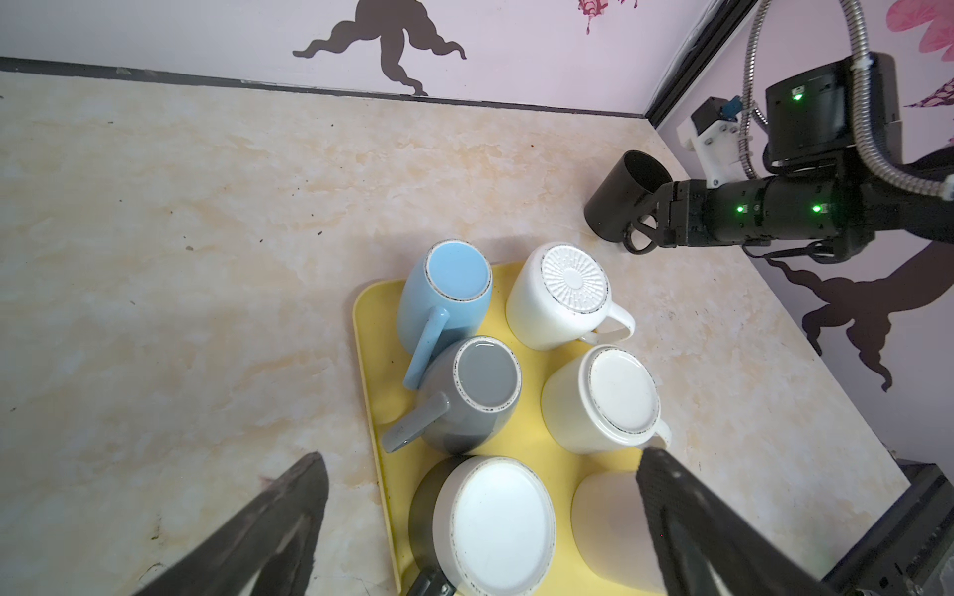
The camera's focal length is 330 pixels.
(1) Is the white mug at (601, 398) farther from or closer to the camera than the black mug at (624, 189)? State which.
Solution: Closer
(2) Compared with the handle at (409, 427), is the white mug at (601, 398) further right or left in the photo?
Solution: Right
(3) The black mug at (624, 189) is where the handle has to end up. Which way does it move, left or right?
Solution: Right
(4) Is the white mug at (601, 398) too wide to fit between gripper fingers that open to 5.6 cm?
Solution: Yes
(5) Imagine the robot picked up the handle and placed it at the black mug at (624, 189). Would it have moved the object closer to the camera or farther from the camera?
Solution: Farther
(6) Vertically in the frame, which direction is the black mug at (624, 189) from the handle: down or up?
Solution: Up
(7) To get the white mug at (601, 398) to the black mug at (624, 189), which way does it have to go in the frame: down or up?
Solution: Up
